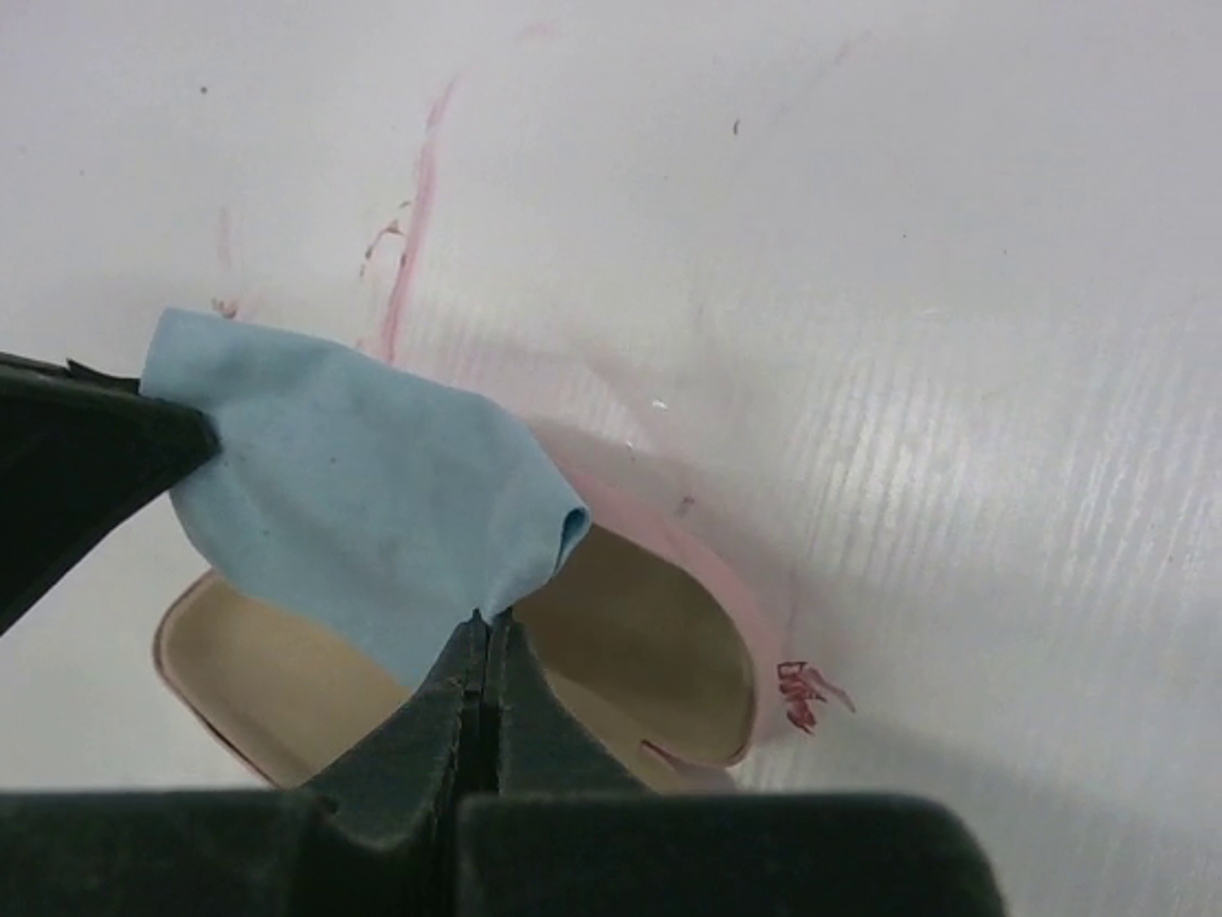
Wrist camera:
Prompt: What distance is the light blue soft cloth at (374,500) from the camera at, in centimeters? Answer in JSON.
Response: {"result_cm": 18.2}

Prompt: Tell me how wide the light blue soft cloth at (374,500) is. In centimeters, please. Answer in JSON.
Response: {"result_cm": 6.0}

